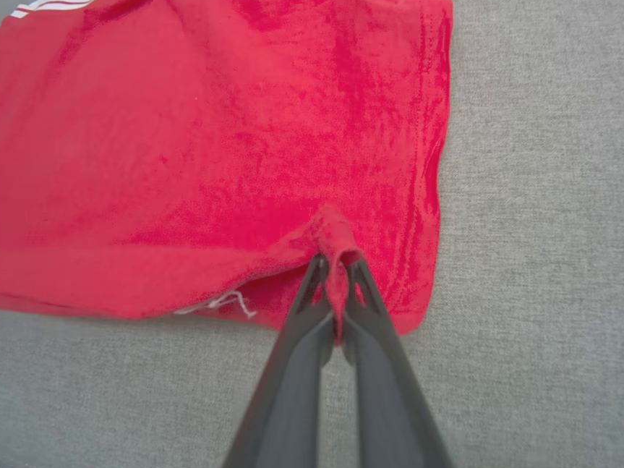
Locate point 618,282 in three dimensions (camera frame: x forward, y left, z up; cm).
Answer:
(13.9, -12.6, -2.0)

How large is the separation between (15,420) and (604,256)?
0.319 m

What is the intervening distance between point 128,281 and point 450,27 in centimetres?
21.6

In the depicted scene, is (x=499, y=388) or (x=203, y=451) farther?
(x=203, y=451)

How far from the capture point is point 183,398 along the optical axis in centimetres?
17.8

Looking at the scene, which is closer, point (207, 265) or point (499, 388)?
point (499, 388)

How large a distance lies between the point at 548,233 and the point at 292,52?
0.175 m

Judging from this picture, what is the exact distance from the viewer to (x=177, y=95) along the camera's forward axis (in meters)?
0.232

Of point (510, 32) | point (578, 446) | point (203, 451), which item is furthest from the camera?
point (510, 32)

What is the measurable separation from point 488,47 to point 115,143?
23.5 cm

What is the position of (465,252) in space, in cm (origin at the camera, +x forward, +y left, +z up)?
(15.9, -6.9, -0.9)

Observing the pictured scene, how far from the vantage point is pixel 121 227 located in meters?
0.209

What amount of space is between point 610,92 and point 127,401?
0.290 m

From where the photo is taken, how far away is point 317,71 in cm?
20.8

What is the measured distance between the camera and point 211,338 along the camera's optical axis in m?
0.181

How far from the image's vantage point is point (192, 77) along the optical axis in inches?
9.24

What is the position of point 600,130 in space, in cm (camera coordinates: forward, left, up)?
(16.0, -13.7, 4.9)

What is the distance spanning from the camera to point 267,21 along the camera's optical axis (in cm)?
23.3

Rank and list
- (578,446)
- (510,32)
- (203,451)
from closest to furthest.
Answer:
(578,446), (203,451), (510,32)

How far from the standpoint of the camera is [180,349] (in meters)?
0.184

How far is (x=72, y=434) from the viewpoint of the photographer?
0.192 m

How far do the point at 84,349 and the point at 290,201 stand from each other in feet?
0.468

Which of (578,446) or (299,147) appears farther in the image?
(299,147)
